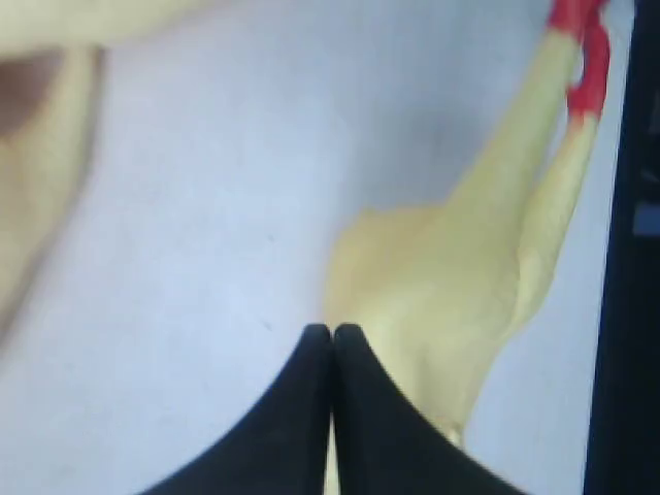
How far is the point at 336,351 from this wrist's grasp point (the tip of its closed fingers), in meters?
0.020

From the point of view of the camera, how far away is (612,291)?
10.26 inches

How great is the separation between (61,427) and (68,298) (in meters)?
0.055

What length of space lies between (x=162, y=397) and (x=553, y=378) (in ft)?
0.605

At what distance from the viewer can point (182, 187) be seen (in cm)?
23.9

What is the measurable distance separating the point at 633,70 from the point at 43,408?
34.1cm

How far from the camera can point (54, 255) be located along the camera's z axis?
22.7 cm

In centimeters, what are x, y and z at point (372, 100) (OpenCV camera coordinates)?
(2.3, -6.3, 25.6)

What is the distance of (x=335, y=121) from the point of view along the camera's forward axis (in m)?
0.252

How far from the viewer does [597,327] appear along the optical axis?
0.843ft

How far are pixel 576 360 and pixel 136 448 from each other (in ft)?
0.689

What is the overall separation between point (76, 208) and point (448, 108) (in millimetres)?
185

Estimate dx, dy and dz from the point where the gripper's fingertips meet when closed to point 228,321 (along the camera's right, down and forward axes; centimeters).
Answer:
(-4.8, 1.3, 11.4)

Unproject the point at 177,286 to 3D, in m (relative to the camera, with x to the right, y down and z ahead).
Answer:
(-0.069, 0.028, 0.233)

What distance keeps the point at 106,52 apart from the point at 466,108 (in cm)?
17.8

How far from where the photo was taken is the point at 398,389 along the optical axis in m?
0.088

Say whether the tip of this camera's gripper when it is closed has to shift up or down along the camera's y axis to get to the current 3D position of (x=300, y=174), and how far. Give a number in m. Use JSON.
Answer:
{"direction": "up", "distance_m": 0.056}

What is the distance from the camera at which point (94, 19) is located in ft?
0.780

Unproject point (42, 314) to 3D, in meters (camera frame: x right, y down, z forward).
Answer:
(-0.125, 0.039, 0.224)

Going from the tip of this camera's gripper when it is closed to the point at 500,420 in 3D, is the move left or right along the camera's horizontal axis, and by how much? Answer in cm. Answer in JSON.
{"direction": "right", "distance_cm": 8.0}

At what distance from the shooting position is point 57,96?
235 mm

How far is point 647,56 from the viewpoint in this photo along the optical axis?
0.935ft
